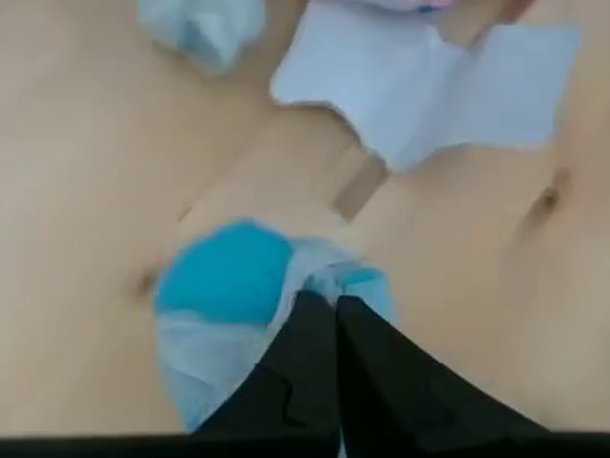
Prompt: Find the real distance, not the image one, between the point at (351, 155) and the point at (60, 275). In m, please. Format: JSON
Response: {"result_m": 0.105}

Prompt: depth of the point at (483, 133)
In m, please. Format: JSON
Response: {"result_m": 0.174}

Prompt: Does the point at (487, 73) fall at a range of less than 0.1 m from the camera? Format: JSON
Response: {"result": false}

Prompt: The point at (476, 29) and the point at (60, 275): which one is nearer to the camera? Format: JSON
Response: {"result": "point at (60, 275)"}

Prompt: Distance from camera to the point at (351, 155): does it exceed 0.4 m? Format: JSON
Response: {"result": false}

